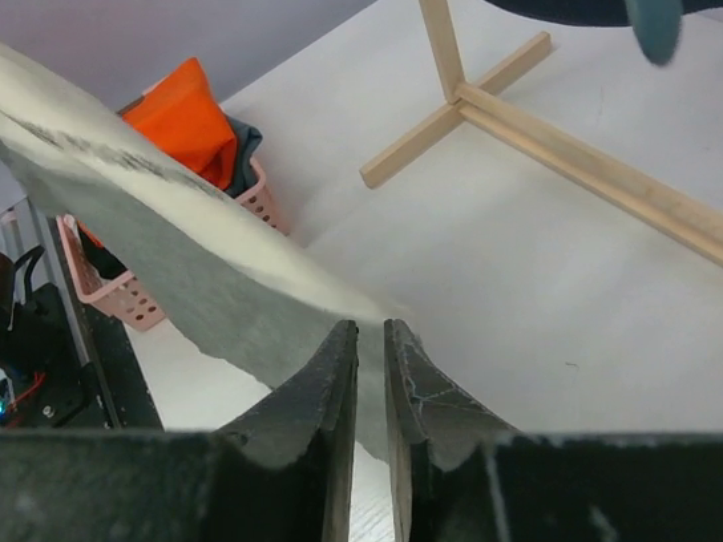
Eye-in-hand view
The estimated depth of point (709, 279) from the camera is 17 inches.
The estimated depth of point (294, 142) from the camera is 28 inches.
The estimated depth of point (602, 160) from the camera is 19 inches.
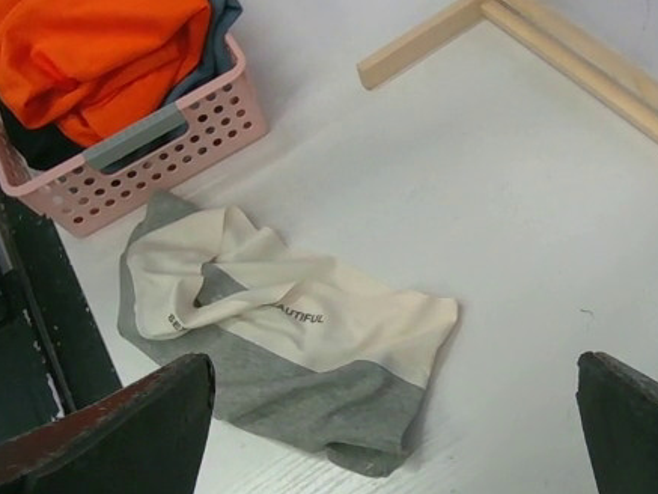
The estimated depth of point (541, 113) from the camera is 21 inches.
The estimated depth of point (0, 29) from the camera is 24 inches.
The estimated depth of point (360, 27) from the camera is 25 inches.
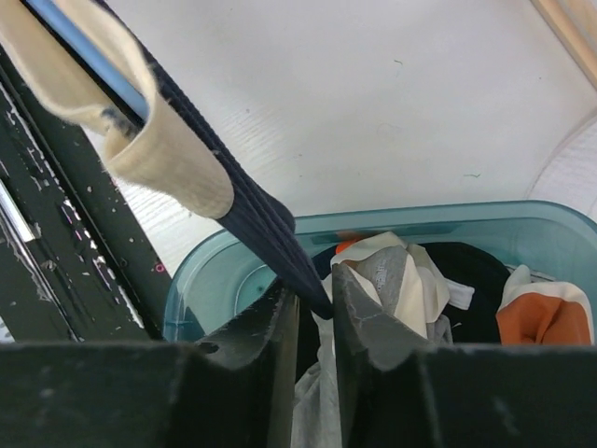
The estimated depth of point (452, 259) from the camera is 13 inches.
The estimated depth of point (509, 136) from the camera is 15 inches.
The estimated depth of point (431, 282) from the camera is 12 inches.
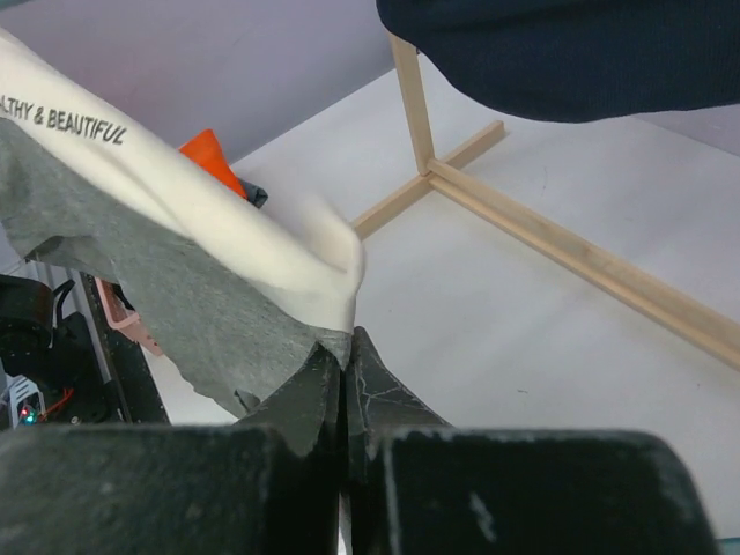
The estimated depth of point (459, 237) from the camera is 24 inches.
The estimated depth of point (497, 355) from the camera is 20 inches.
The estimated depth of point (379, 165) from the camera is 29 inches.
